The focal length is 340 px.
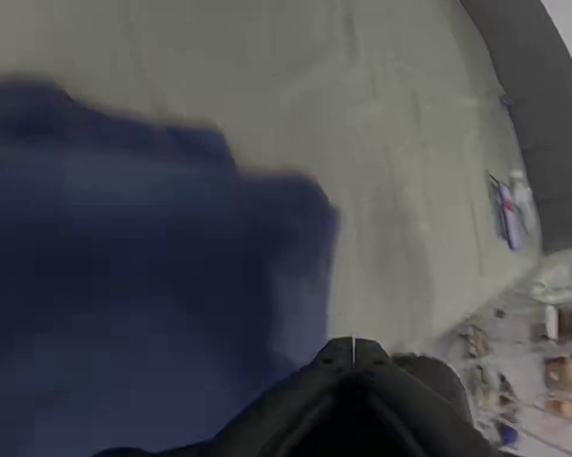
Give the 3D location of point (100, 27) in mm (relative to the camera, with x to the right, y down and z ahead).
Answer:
(-125, -121, 170)

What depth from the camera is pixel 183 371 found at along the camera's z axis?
156mm

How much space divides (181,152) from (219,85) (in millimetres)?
64

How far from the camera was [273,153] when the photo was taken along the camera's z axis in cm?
23.5

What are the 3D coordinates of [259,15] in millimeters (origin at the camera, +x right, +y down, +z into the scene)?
(-32, -185, 258)

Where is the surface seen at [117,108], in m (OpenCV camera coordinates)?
(-0.099, -0.065, 0.171)

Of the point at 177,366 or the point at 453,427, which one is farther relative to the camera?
the point at 177,366

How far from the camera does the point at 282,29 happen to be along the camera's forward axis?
0.272 m

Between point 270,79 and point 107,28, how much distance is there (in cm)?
13.1

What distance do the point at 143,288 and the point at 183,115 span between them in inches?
4.18

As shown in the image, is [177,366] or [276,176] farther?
[276,176]

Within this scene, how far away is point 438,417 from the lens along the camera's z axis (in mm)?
64

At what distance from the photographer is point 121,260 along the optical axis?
153mm

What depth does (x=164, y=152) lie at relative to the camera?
18.1 cm

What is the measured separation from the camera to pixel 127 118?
173 millimetres

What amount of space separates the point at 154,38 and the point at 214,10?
0.215ft

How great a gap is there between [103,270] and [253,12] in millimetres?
238

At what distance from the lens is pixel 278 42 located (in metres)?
0.265

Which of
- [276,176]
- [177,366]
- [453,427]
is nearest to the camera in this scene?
[453,427]

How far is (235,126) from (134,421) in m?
0.184

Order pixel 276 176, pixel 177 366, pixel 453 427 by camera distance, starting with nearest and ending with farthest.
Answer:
pixel 453 427 < pixel 177 366 < pixel 276 176

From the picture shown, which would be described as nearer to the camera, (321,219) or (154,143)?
(154,143)

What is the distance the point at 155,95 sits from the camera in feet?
0.617
